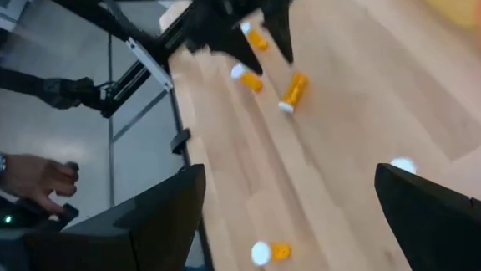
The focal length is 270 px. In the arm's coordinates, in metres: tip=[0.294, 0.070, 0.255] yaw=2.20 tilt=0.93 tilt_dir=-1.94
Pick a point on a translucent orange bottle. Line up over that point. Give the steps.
Translucent orange bottle: at (259, 43)
Going straight down, the gripper lands at: (407, 212)
Error right in the image ≈ -0.199 m
Error up in the image ≈ 0.318 m
Image right, in the arm's axes = (cos(yaw), sin(yaw)) = (cos(2.20), sin(2.20)) = (-0.589, 0.808)
Image up, in the arm's axes = (-sin(yaw), cos(yaw)) = (-0.808, -0.589)
Move = error right × image right + error up × image up = -0.199 × (-0.589, 0.808) + 0.318 × (-0.808, -0.589) = (-0.140, -0.348) m
New position = tip + move = (0.294, 0.070) + (-0.140, -0.348) = (0.154, -0.278) m
Distance to move = √((-0.140)² + (-0.348)²) = 0.375 m
Lined up already (within 0.02 m)? 0.375 ≥ 0.02, so no
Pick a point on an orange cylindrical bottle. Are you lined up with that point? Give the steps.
Orange cylindrical bottle: at (300, 80)
Going straight down, the gripper lands at: (407, 212)
Error right in the image ≈ -0.119 m
Error up in the image ≈ 0.208 m
Image right, in the arm's axes = (cos(yaw), sin(yaw)) = (cos(2.20), sin(2.20)) = (-0.589, 0.808)
Image up, in the arm's axes = (-sin(yaw), cos(yaw)) = (-0.808, -0.589)
Move = error right × image right + error up × image up = -0.119 × (-0.589, 0.808) + 0.208 × (-0.808, -0.589) = (-0.098, -0.219) m
New position = tip + move = (0.294, 0.070) + (-0.098, -0.219) = (0.196, -0.149) m
Distance to move = √((-0.098)² + (-0.219)²) = 0.240 m
Lined up (within 0.02 m)? 0.240 ≥ 0.02, so no
